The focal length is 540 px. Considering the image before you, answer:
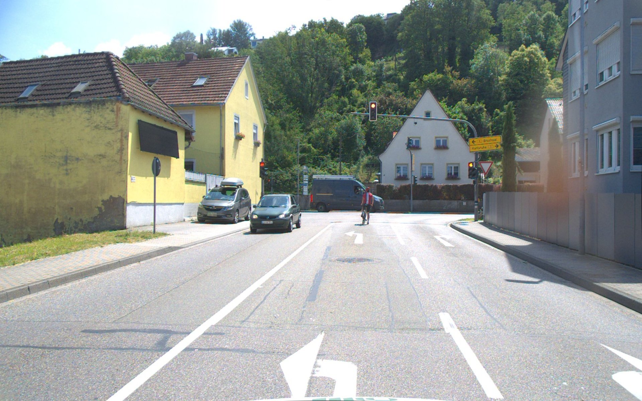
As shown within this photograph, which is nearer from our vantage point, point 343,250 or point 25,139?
point 343,250

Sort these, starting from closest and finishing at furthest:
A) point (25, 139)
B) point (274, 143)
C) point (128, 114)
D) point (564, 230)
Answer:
point (564, 230), point (128, 114), point (25, 139), point (274, 143)

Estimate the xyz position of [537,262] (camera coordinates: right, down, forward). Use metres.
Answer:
(4.84, 1.43, 12.41)

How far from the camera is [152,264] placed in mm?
11598

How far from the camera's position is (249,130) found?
1391 inches

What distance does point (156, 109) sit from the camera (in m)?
22.6

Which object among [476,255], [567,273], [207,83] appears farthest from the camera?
[207,83]

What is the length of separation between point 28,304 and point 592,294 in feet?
27.9

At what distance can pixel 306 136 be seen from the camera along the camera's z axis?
3095 inches

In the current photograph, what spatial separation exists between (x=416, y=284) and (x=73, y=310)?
5.38 meters

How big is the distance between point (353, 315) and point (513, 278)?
4525mm

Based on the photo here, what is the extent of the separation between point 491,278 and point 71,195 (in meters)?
16.7

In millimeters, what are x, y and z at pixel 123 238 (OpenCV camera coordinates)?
(-6090, 1177, 16236)

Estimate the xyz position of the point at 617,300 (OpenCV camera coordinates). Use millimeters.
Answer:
(4534, 1533, 8413)

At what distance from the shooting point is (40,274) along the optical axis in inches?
363

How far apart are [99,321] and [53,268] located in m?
4.19

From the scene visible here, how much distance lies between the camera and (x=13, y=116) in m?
21.8

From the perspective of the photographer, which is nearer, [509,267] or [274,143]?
[509,267]

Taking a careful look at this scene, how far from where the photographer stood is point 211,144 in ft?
102

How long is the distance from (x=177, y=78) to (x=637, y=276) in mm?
29744

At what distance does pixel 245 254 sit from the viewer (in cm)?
1332

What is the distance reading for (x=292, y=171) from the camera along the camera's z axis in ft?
184

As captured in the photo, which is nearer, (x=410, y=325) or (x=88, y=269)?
(x=410, y=325)
